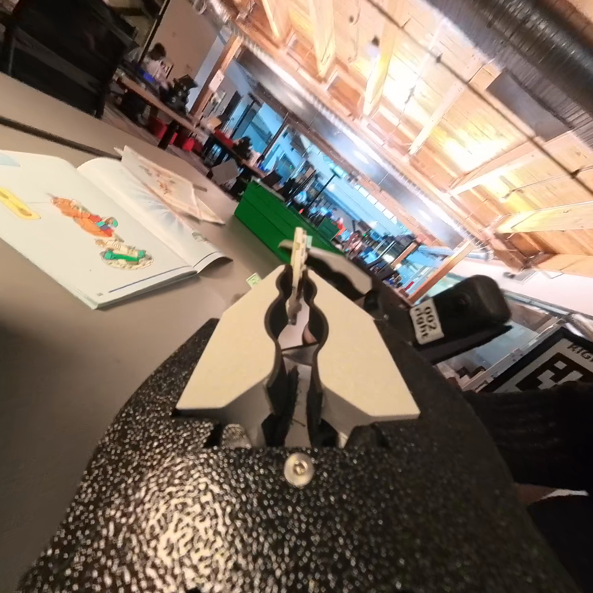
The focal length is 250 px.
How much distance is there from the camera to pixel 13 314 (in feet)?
0.425

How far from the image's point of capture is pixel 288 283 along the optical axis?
12.5 cm

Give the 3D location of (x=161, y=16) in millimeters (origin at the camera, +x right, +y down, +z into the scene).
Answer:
(-1717, -3561, 3161)

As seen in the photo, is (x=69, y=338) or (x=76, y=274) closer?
(x=69, y=338)

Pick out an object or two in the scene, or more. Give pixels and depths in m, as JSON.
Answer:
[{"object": "grey table", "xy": [64, 369], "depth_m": 0.126}, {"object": "open picture booklet", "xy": [96, 231], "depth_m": 0.213}, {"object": "round pale studded plate", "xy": [300, 253], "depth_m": 0.138}]

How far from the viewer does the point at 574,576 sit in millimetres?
193

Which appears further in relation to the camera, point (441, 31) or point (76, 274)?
point (441, 31)

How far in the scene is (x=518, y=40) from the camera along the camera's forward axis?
1.712m

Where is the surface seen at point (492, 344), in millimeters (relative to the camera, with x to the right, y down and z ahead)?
(3768, 917, 4783)

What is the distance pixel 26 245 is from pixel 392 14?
4.576m

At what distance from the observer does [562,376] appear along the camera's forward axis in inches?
27.48

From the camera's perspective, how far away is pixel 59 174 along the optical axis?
0.774 feet

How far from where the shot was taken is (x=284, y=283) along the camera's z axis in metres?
0.122

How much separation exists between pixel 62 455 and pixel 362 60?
6.081m

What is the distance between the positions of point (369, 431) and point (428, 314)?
21.4 cm

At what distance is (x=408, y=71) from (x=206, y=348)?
5.361 metres

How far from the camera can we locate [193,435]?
59 millimetres

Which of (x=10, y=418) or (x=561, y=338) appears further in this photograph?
(x=561, y=338)
